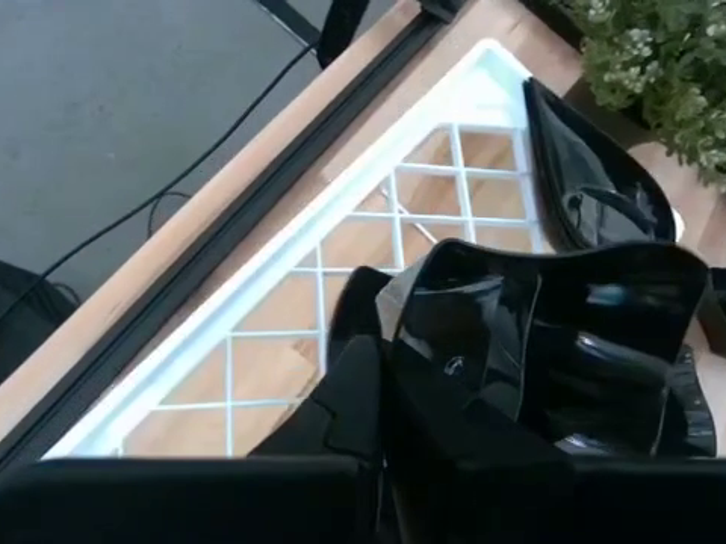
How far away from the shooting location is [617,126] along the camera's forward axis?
0.39 metres

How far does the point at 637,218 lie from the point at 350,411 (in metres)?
0.20

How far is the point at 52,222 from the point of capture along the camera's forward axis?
108.4cm

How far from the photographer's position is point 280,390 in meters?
0.32

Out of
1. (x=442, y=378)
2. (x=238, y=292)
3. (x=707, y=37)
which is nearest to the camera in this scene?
(x=442, y=378)

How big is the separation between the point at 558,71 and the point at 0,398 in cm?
52.1

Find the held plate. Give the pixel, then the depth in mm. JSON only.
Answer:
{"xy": [573, 355], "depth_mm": 131}

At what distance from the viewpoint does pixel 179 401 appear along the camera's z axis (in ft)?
0.55

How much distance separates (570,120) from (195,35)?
1.36 meters

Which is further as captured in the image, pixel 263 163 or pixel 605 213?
pixel 263 163

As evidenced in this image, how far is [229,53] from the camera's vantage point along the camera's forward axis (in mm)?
1342

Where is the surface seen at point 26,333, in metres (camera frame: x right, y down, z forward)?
(-0.417, 0.076, 0.578)

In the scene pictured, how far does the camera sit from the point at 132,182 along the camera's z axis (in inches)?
45.92

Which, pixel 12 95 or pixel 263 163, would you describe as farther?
pixel 12 95

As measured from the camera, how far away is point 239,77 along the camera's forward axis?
1333mm

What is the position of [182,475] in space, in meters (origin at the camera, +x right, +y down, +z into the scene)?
(-0.013, 0.015, 0.034)

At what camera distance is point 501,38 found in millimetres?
469

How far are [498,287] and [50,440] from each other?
0.27m
